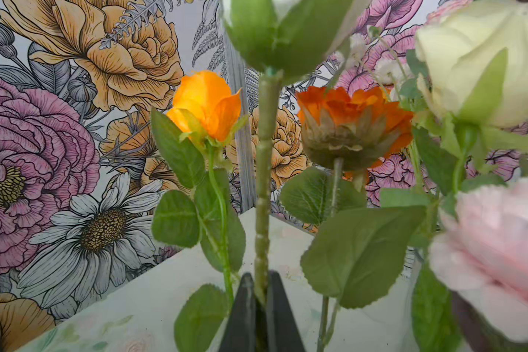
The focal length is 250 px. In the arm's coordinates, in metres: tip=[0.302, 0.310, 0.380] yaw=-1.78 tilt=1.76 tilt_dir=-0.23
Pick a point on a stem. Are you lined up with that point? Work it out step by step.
Stem: at (266, 129)
Where the gripper would land, going straight down: (262, 282)
Offset right in the picture ≈ 0.006 m
Offset up in the picture ≈ -0.009 m (measured parallel to the ground, though from here the point appears above the landing spot)
Picture right, in the arm's axes = (cos(yaw), sin(yaw)) = (cos(-1.78), sin(-1.78)) = (-0.208, -0.978)
Picture up, in the arm's axes = (-sin(yaw), cos(yaw)) = (0.978, -0.208)
Move = offset right · picture right + offset up · picture up = 0.006 · (-0.208, -0.978) + (-0.009) · (0.978, -0.208) = (-0.010, -0.004) m
Goal = tip + move = (0.302, 0.310) + (-0.010, -0.004) = (0.292, 0.306) m
Length of the move = √((-0.010)² + (-0.004)²) = 0.011 m
Lined up (within 0.02 m)? 0.011 < 0.02, so yes
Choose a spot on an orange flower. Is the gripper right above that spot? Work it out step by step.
Orange flower: at (205, 99)
Where the gripper would land, going straight down: (262, 282)
Offset right in the picture ≈ -0.039 m
Offset up in the picture ≈ 0.109 m
Picture right, in the arm's axes = (cos(yaw), sin(yaw)) = (cos(-1.78), sin(-1.78)) = (-0.208, -0.978)
Picture up, in the arm's axes = (-sin(yaw), cos(yaw)) = (0.978, -0.208)
Move = offset right · picture right + offset up · picture up = -0.039 · (-0.208, -0.978) + 0.109 · (0.978, -0.208) = (0.115, 0.015) m
Goal = tip + move = (0.302, 0.310) + (0.115, 0.015) = (0.417, 0.325) m
Length of the move = √(0.115² + 0.015²) = 0.116 m
Lined up (within 0.02 m)? 0.116 ≥ 0.02, so no
